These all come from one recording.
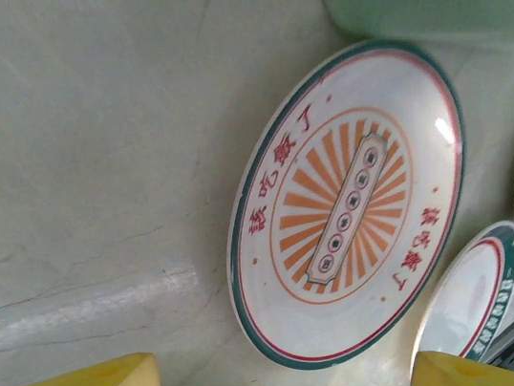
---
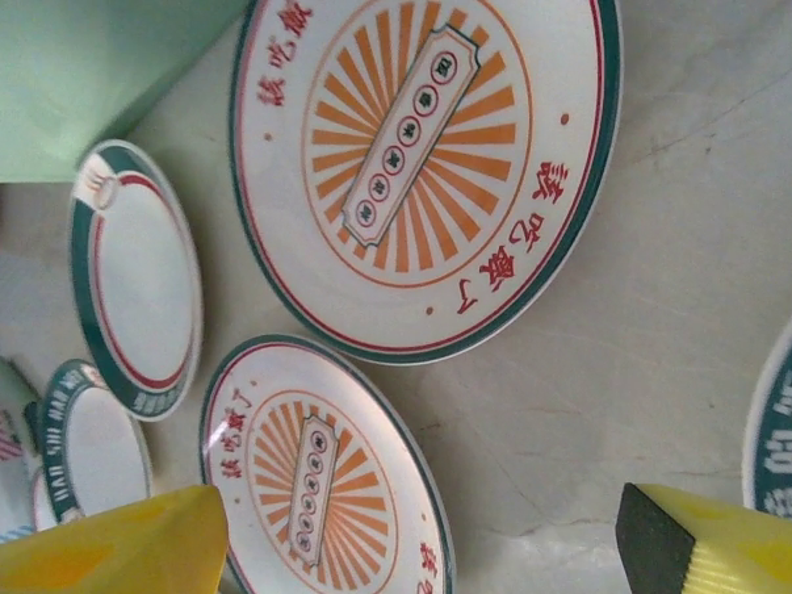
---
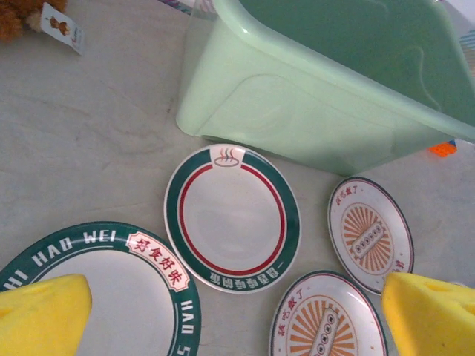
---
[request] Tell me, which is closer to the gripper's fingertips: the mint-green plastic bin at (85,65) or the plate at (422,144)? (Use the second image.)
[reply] plate
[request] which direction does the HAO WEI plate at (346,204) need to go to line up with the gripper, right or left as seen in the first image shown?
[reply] left
